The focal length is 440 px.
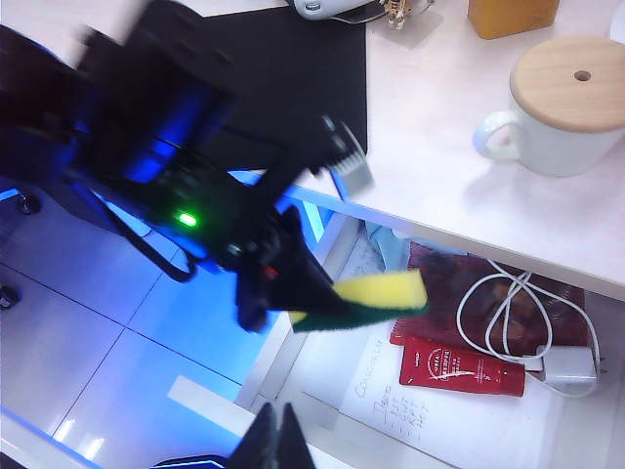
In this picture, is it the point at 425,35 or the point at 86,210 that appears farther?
the point at 86,210

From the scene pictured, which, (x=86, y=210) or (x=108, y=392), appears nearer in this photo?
(x=108, y=392)

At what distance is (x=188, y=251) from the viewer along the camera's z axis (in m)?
0.277

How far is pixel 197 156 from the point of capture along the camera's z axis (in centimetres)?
26.3

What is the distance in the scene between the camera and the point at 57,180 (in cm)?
22.8

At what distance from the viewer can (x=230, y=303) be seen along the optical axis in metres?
1.222

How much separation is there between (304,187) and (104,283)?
1.103m

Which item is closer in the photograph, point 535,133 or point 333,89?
point 535,133

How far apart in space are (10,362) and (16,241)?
0.429 metres

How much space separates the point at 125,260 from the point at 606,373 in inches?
49.77

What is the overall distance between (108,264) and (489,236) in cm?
126.2

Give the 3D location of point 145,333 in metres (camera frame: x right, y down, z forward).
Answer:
(-0.471, 0.275, 1.220)

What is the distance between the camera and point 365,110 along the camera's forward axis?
47.3 centimetres

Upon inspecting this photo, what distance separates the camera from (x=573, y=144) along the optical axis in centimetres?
34.3

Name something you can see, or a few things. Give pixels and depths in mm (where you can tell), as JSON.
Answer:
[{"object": "white charger cable", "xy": [569, 365]}, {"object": "cleaning sponge", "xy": [376, 293], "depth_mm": 316}, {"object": "wooden lid", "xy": [567, 108], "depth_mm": 333}, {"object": "yellow tin", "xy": [509, 15], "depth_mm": 477}, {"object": "open drawer", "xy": [283, 365], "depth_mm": 488}]

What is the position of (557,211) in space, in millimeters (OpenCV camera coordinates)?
(203, -18, 380)

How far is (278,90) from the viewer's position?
1.678ft

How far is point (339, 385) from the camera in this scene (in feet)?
1.633
